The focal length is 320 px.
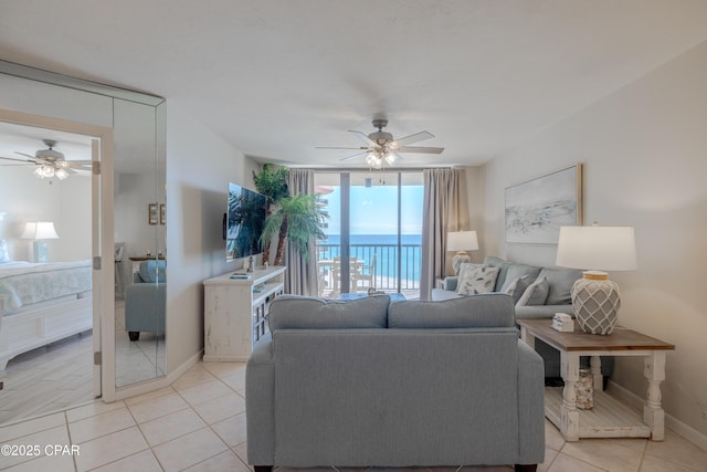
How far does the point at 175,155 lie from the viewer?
9.25 ft

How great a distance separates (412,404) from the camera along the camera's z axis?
1565 millimetres

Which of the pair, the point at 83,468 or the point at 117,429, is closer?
the point at 83,468

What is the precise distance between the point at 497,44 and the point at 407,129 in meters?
1.61

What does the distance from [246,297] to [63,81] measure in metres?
2.19

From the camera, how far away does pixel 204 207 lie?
341cm

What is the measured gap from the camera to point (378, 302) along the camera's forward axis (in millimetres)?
1700

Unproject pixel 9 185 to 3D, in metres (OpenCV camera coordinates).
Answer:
(-4.68, -0.69, 4.33)

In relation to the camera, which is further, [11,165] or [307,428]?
[11,165]

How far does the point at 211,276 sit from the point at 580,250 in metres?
3.44

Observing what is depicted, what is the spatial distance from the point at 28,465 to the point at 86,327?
252cm

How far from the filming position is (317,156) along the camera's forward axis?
15.2ft

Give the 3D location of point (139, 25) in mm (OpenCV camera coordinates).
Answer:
(-1147, -1126, 1710)

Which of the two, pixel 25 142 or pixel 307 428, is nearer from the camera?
pixel 307 428

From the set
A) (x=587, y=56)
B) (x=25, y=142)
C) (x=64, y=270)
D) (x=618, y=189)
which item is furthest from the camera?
(x=64, y=270)

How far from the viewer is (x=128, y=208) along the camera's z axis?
249 cm

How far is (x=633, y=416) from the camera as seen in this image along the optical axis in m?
2.10

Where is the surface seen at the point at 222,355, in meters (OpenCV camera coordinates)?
(-1.32, 1.20, 3.21)

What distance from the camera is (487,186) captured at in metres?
5.03

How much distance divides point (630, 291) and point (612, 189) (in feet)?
2.66

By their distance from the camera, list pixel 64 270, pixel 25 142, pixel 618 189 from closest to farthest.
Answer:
pixel 618 189 < pixel 25 142 < pixel 64 270

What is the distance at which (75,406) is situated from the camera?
92.6 inches

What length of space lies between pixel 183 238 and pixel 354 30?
231 cm
